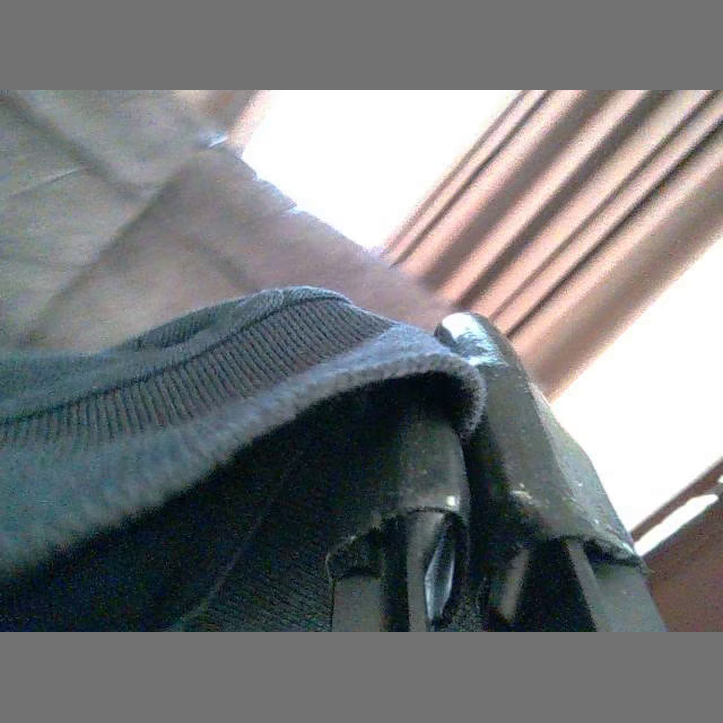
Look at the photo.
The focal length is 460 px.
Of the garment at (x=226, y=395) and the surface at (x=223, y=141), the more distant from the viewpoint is the surface at (x=223, y=141).
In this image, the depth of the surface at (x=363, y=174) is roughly 97.2 centimeters.
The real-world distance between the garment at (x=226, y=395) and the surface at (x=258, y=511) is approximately 2.3 centimeters.
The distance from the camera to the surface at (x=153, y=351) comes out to 8.5 centimeters.
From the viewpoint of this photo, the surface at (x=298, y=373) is 7.0 centimeters away.
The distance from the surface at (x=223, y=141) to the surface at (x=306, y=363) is 89.5 centimeters.
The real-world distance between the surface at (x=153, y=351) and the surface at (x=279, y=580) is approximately 4.7 centimeters.
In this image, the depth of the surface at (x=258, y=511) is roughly 8.0 centimeters.
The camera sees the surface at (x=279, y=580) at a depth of 8.0 centimeters.
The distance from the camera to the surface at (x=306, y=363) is 7.2 centimeters.
